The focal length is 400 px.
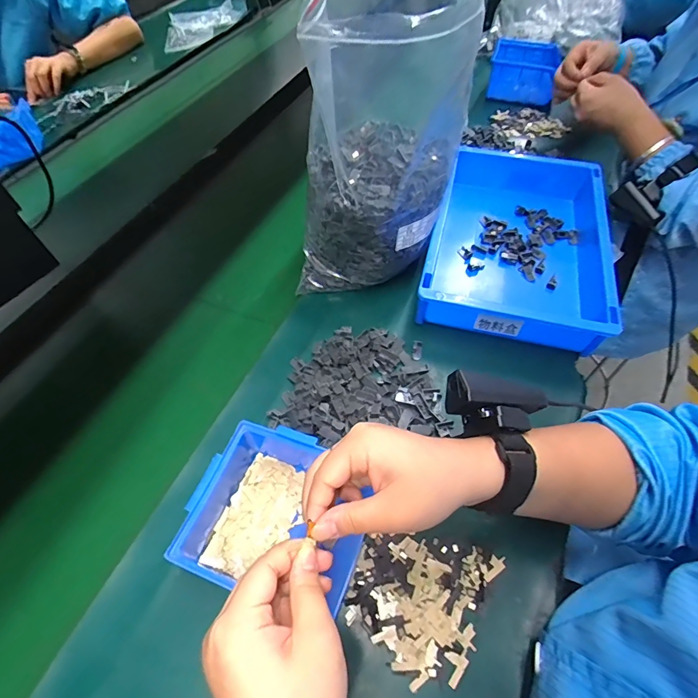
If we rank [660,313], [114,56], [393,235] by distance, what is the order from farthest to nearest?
[114,56], [660,313], [393,235]

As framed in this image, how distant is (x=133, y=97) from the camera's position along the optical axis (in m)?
0.919

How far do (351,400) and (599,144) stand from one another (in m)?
0.656

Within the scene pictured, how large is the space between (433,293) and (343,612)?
314 mm

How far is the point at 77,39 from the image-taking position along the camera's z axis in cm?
103.4

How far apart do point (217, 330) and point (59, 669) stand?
0.348 meters

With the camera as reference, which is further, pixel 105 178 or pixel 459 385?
pixel 105 178

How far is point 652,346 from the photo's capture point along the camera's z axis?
2.794 feet

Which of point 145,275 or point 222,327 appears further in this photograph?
point 145,275

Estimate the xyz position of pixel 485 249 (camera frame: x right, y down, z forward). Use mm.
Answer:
(187, -136, 546)

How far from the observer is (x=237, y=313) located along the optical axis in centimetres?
53.0

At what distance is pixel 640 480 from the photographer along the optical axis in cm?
28.4

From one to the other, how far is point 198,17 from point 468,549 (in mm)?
1488

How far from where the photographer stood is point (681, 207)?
1.760ft

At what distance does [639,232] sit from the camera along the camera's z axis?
0.602m

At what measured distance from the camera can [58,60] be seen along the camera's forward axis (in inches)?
37.37

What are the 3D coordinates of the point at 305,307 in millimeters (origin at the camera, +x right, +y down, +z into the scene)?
(-58, -55, 529)

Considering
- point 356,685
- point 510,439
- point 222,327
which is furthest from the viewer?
point 222,327

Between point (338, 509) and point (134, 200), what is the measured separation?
0.842 metres

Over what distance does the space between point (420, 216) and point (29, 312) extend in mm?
538

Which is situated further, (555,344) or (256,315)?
(256,315)

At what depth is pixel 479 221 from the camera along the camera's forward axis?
58.8cm

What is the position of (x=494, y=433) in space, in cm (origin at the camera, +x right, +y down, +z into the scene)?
(10.2, 5.9, 27.8)
